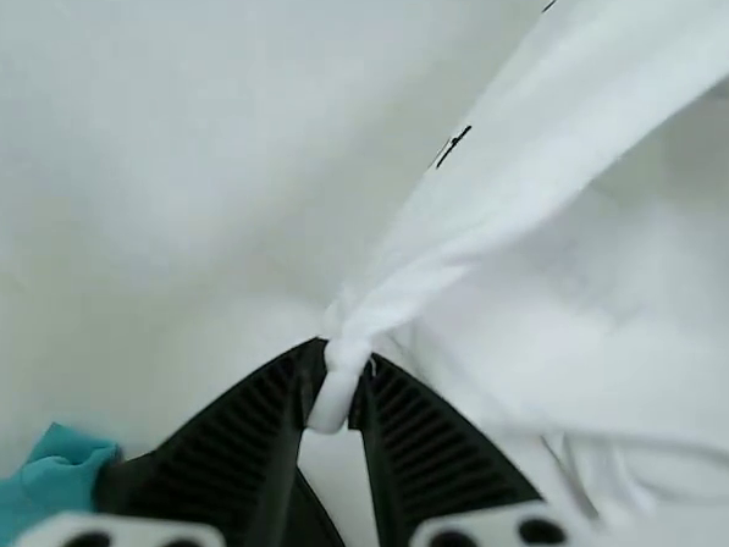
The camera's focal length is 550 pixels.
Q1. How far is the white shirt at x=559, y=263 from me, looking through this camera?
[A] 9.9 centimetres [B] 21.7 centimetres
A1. B

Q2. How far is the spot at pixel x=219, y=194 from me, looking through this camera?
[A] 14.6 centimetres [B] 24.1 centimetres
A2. B

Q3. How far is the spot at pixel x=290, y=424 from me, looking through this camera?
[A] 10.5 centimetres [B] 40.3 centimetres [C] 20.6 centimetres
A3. A

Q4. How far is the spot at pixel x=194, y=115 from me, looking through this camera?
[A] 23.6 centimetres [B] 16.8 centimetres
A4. A

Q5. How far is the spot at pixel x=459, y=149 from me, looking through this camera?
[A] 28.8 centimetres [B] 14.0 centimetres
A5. B

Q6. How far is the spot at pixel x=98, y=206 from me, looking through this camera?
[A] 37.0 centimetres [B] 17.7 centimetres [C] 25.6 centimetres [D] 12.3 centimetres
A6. C

